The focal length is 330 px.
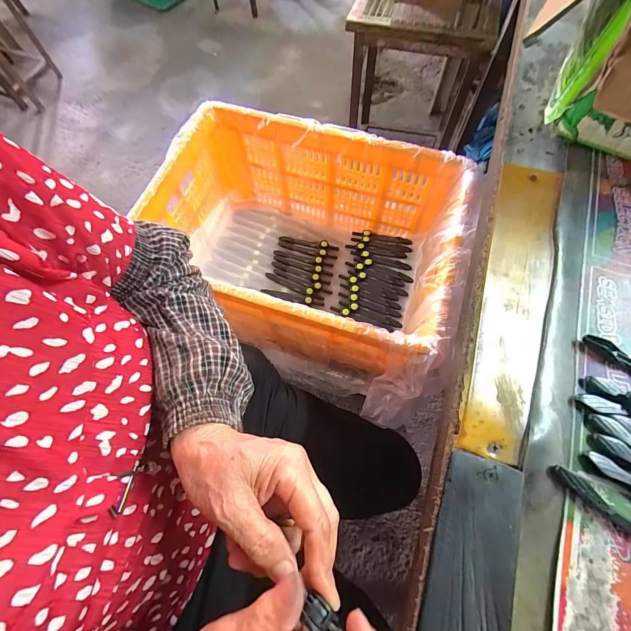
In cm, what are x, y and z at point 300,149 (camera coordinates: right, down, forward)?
(-2.8, -31.4, 61.9)

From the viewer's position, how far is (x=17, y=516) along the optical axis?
0.561 feet

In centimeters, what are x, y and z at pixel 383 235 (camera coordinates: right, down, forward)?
(15.4, -18.0, 73.6)

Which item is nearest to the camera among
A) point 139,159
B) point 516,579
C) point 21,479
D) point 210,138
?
point 21,479

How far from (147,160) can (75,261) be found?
56.47 inches

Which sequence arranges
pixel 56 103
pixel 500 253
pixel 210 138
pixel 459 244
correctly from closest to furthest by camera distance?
pixel 500 253 → pixel 459 244 → pixel 210 138 → pixel 56 103

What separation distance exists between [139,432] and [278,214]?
63.7 cm

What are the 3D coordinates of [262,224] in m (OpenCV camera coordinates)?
(-0.125, -0.212, 0.764)

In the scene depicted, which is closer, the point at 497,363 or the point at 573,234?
the point at 497,363

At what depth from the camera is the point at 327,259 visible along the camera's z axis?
0.718m

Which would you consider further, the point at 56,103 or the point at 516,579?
the point at 56,103

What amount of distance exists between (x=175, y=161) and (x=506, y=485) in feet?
2.088

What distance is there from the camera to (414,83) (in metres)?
1.420

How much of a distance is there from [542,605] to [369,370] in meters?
0.395

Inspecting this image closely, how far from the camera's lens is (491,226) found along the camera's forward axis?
316mm

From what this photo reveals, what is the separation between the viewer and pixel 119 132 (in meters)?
1.527

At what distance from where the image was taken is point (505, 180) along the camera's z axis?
33.4cm

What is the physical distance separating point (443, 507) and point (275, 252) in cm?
60.5

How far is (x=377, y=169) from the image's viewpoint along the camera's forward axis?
592 millimetres

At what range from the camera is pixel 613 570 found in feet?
0.681

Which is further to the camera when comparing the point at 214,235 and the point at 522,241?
the point at 214,235

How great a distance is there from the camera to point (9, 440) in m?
0.165

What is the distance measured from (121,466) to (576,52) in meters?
0.544
